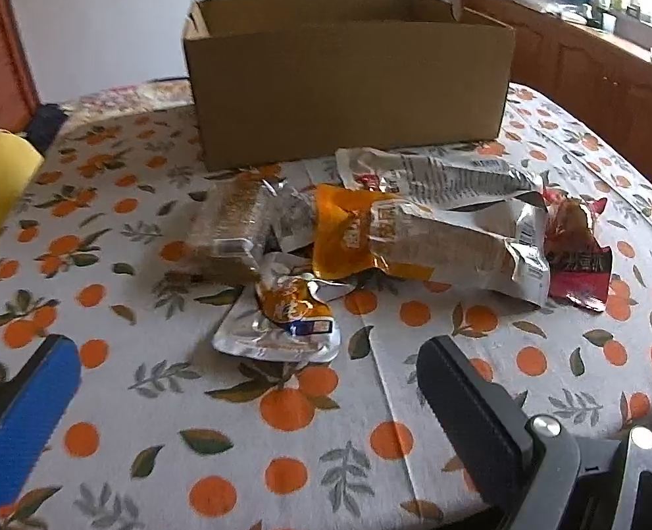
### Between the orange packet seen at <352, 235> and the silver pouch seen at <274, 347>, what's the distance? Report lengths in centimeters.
8.2 centimeters

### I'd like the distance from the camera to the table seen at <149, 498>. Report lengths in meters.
0.150 meters

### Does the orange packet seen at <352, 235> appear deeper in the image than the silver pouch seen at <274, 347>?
yes

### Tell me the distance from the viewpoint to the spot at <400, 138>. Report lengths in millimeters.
362 millimeters

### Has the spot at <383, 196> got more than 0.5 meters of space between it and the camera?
no

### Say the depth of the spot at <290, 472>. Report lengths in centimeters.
16.7 centimeters

